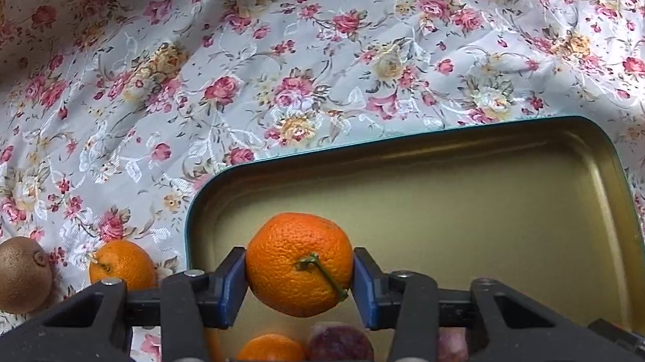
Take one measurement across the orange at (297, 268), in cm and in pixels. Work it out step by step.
Real span ~ 3.8 cm
Opposite edges: (291, 315), (306, 213)
Span in pixels = sqrt((306 - 291)**2 + (315 - 213)**2) = 103 px
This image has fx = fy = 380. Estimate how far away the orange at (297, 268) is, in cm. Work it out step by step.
Distance from the camera = focal length * real span / span in pixels = 380 * 3.8 / 103 = 14.0 cm
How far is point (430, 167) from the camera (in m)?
0.242
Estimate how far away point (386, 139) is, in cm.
21.2
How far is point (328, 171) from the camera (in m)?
0.238
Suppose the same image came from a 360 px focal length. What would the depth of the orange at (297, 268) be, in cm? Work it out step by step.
Distance from the camera = focal length * real span / span in pixels = 360 * 3.8 / 103 = 13.3 cm
